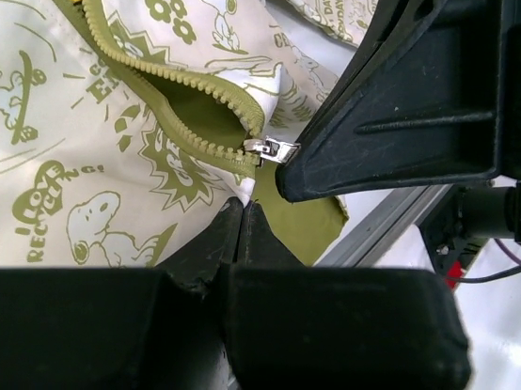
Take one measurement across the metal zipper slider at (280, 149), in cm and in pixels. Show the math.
Actual size ≈ 1.8 cm
Edges: (255, 152), (299, 147)
Size in pixels = √((299 - 255)² + (152 - 147)²) = 44 px
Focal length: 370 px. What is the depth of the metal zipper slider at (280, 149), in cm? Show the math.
Depth = focal length × actual size / size in pixels = 370 × 1.8 / 44 = 15.1 cm
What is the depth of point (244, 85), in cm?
15.7
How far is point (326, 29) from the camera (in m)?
0.33
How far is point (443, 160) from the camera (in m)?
0.14
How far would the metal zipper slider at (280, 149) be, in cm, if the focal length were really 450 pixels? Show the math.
Depth = focal length × actual size / size in pixels = 450 × 1.8 / 44 = 18.4 cm
